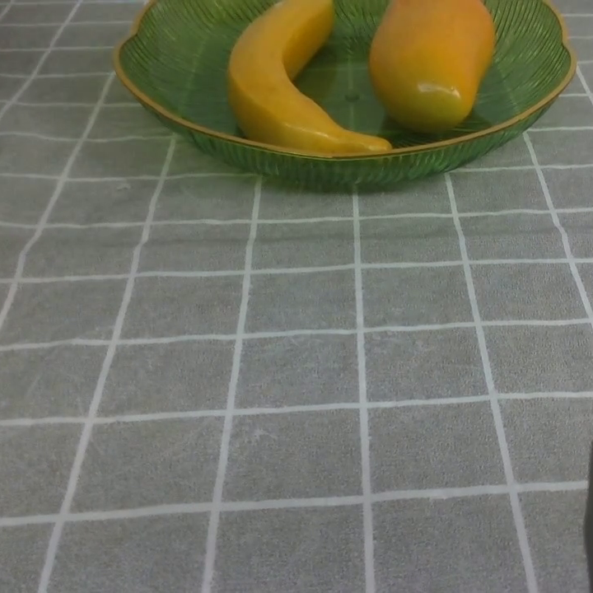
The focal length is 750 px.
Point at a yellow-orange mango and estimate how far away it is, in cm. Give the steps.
Position in the image: (435, 35)
Endpoints: (369, 66), (489, 66)
Size in pixels = 489 - 369 = 120 px
Real size ≈ 6.4 cm
Depth = focal length · real size / size in pixels = 750 · 6.4 / 120 = 40.0 cm
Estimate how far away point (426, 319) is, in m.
0.302
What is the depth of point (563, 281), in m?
0.320
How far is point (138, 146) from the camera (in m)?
0.396
